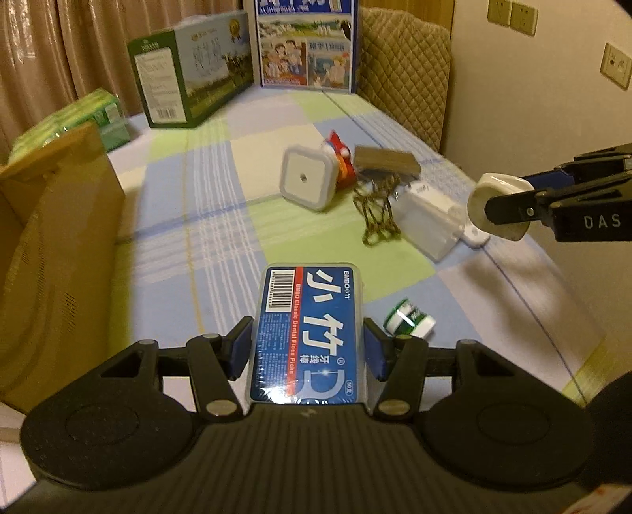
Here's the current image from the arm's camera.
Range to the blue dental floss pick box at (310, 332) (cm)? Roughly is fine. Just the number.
14

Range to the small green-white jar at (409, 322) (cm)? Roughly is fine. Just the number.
20

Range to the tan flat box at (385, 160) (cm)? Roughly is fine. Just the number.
35

